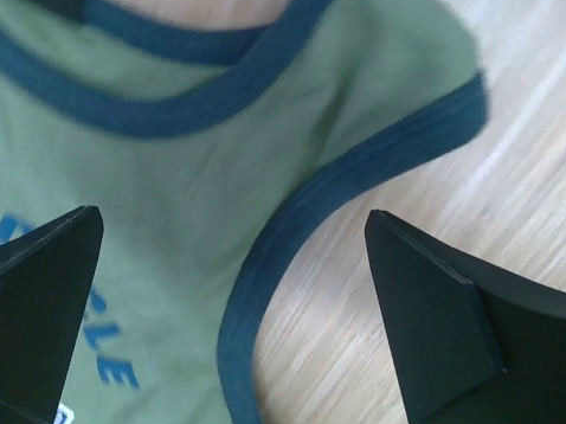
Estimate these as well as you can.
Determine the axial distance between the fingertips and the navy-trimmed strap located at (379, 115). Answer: about 4.0 centimeters
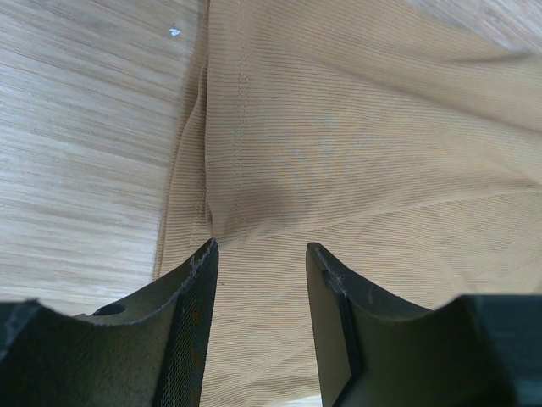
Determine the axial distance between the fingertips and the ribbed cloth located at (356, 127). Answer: about 6.3 centimeters
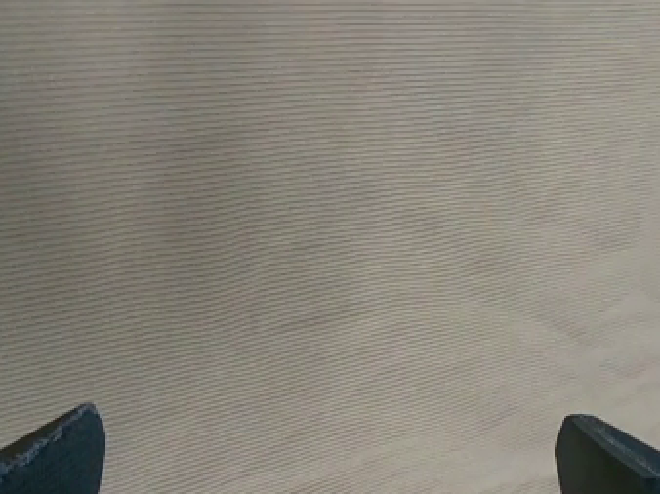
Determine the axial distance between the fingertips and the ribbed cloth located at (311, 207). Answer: about 7.2 centimeters
